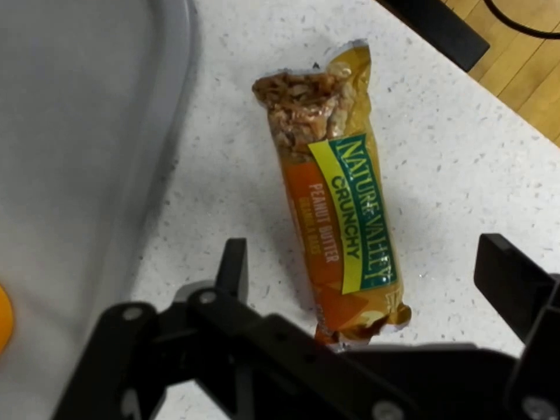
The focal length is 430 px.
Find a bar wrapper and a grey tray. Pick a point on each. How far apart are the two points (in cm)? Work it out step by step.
Bar wrapper: at (315, 102), depth: about 16.8 cm
Grey tray: at (46, 77), depth: about 19.1 cm
Difference across the image: about 12.0 cm
Depth difference = 19.1 - 16.8 = 2.3 cm
Straight-line distance = sqrt(difference across the image^2 + depth difference^2) = sqrt(12.0^2 + 2.3^2) = 12.2 cm
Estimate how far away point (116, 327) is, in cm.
10.0
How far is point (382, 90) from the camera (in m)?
0.19
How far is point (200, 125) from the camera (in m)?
0.20
